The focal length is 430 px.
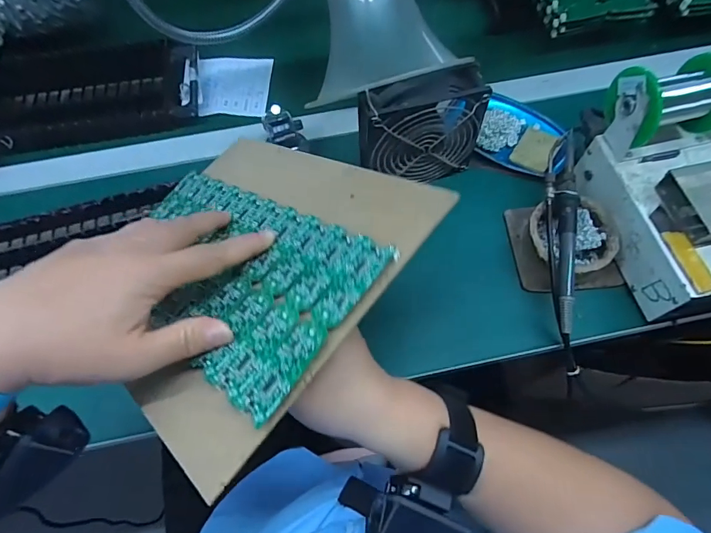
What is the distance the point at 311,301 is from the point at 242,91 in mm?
414

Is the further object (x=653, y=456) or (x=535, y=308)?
(x=653, y=456)

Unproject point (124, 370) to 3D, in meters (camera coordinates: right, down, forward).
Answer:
(-0.126, 0.057, 0.235)

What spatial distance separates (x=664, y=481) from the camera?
3.750ft

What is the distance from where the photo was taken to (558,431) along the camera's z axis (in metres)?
1.209

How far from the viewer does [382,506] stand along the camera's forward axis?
0.281m

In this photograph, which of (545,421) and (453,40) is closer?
(453,40)

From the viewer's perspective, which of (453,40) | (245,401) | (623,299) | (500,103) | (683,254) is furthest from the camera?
(453,40)

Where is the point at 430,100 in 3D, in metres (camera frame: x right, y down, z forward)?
(0.068, -0.149, 0.389)

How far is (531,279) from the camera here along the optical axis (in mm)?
426

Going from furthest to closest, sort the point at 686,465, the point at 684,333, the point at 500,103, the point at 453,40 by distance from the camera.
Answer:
the point at 686,465 > the point at 684,333 > the point at 453,40 > the point at 500,103

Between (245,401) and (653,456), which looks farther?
(653,456)

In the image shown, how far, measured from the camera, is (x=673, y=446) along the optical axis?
1.117m

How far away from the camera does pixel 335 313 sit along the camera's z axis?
25.1 centimetres

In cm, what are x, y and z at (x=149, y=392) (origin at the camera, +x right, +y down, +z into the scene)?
(-13.3, 8.2, 28.0)

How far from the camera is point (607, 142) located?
1.375 ft

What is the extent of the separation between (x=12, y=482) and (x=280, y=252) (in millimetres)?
204

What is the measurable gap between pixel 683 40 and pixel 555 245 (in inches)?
16.26

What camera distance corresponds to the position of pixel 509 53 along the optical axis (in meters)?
0.633

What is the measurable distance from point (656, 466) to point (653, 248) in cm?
109.0

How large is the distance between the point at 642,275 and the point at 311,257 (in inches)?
12.67

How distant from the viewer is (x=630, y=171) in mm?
409

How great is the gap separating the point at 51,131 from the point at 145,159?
0.144 metres
